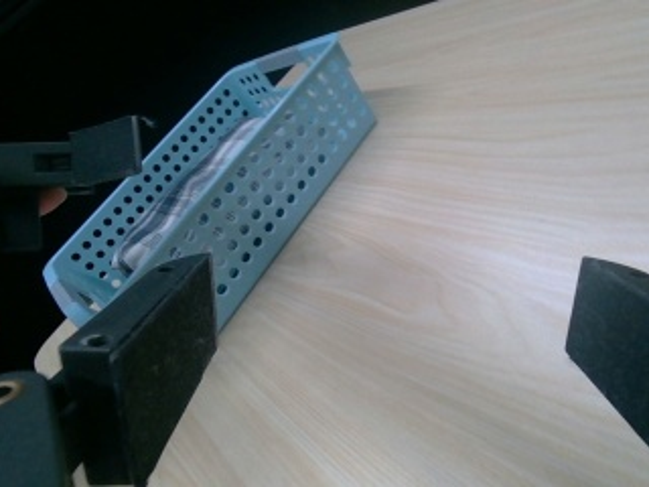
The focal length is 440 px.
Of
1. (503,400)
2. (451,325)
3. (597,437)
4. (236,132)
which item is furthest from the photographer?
(236,132)

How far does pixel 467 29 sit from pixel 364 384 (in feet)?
1.20

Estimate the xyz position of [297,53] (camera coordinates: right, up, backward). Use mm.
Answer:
(-25, 178, -414)

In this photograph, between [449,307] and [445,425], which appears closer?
[445,425]

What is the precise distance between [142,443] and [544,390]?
0.17 m

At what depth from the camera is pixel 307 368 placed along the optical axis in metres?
0.27

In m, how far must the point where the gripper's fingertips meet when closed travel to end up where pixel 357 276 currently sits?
0.18

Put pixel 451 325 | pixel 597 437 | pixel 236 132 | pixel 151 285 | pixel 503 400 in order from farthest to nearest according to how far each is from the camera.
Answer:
1. pixel 236 132
2. pixel 451 325
3. pixel 503 400
4. pixel 597 437
5. pixel 151 285

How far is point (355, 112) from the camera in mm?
389

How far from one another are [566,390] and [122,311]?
0.562ft

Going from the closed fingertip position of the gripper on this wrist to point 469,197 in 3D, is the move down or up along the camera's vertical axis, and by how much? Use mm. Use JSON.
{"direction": "up", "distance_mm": 35}

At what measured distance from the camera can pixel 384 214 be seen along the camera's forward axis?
1.036 ft

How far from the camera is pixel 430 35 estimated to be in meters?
0.47

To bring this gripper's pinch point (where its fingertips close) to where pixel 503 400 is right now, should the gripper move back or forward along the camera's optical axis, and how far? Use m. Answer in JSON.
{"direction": "forward", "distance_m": 0.072}

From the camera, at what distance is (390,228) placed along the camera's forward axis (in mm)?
302

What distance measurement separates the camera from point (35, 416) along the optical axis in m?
0.05

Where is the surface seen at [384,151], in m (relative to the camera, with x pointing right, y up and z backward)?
(0.051, 0.078, -0.371)

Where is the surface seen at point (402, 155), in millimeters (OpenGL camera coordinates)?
(63, 71, -350)

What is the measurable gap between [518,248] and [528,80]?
6.20 inches

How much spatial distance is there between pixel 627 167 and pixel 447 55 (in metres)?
0.24

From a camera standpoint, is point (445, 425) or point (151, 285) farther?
point (445, 425)

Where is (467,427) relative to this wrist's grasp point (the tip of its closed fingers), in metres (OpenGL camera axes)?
(0.047, -0.073, -0.074)

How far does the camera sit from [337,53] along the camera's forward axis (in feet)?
1.19

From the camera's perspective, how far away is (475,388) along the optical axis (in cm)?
19.5

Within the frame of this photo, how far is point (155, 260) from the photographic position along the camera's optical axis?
0.969ft

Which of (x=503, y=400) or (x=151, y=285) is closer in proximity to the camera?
(x=151, y=285)
